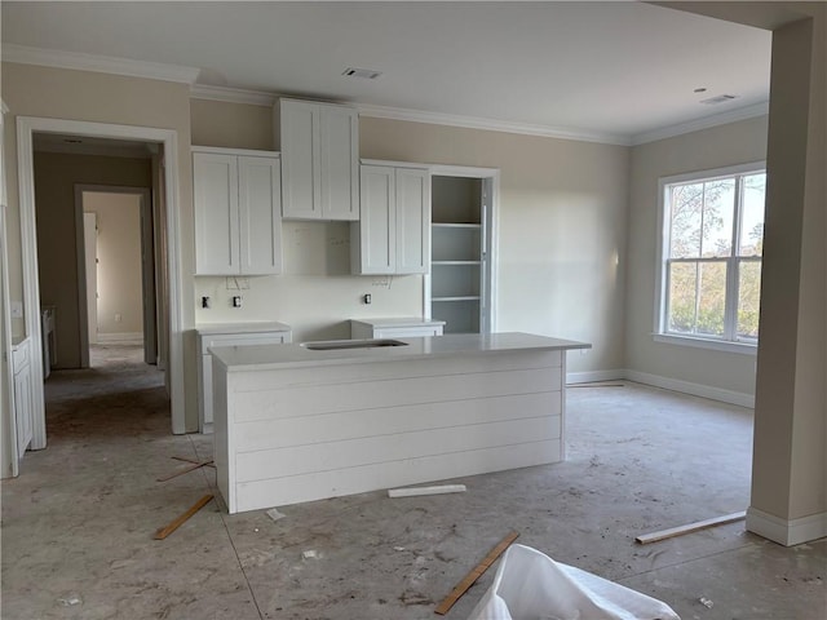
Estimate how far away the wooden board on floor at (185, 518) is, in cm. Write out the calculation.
Edges: (154, 539), (214, 495)
Real size ~ 38.8 cm
Apparent size = sqrt((214 - 154)**2 + (539 - 495)**2) = 74 px
Focal length ~ 590 px
Depth = focal length * real size / apparent size = 590 * 38.8 / 74 = 309.4 cm
